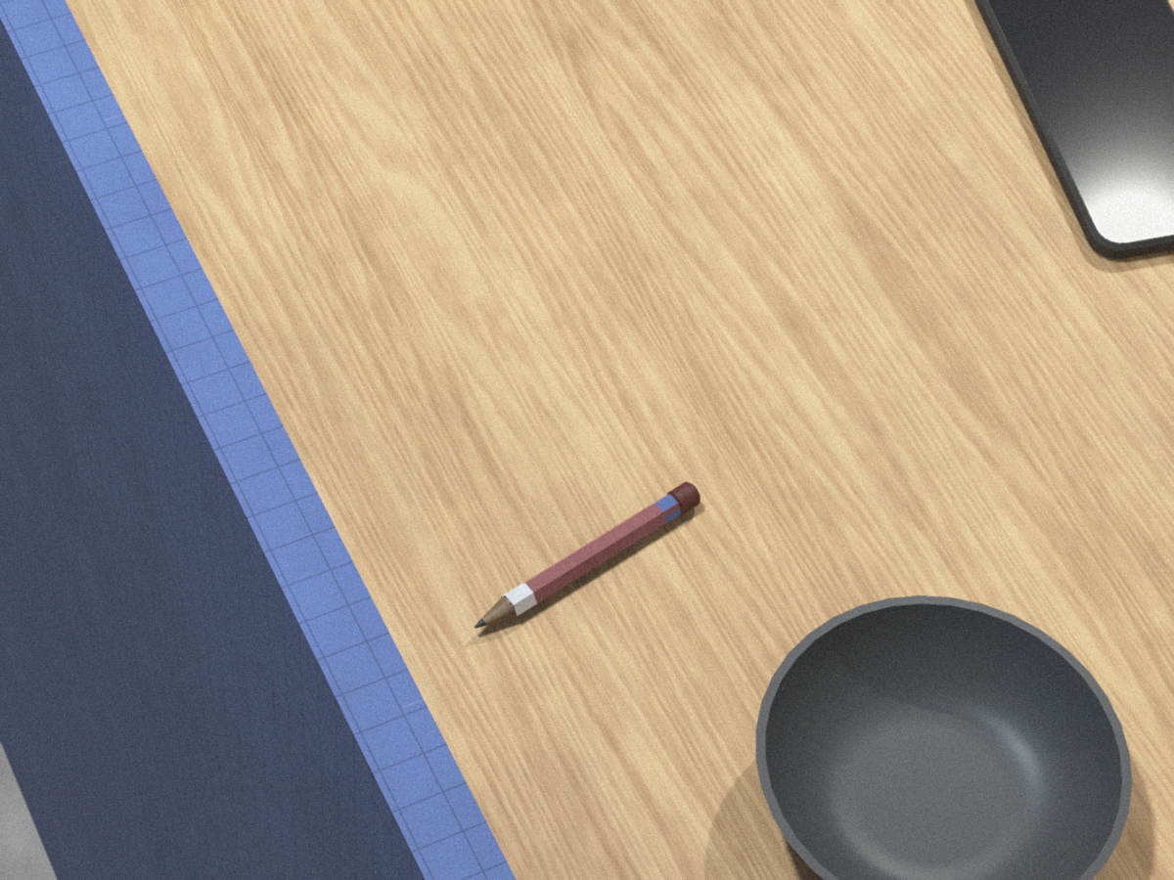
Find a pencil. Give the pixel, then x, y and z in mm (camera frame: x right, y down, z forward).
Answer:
[593, 553], at (2, 36, 869)

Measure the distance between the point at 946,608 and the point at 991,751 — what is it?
4.6cm

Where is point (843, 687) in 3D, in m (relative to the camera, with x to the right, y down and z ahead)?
(0.079, 0.077, 0.842)

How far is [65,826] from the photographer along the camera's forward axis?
156.3 centimetres

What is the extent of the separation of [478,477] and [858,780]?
0.162 metres

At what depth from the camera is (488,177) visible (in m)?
0.968

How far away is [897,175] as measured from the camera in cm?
98.0

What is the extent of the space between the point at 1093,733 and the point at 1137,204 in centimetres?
22.7

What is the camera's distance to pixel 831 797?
82.7 centimetres

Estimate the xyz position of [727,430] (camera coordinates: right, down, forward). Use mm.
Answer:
(47, -3, 910)

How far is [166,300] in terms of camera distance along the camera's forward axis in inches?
29.62

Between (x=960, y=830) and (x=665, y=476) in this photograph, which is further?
(x=665, y=476)

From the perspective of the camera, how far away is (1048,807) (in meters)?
0.828

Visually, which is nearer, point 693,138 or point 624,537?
point 624,537

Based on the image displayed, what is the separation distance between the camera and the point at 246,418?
0.731 m

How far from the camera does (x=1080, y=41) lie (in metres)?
1.013

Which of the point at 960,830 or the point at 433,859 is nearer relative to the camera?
the point at 433,859

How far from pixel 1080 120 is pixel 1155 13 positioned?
6.6 centimetres
